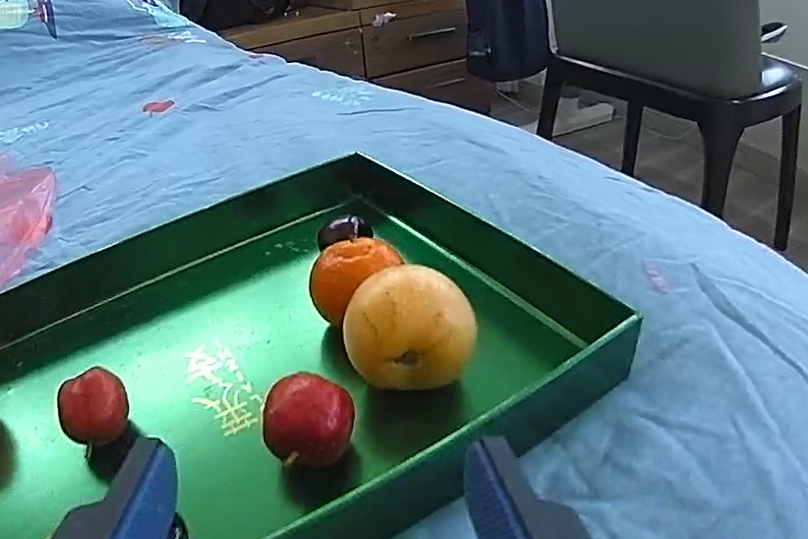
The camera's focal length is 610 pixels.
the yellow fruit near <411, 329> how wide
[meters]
Approx. 0.052 m.

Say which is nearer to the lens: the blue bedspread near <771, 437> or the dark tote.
The blue bedspread.

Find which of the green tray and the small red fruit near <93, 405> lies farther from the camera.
The green tray.

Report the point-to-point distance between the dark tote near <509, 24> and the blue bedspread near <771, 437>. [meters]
Approx. 1.555 m.

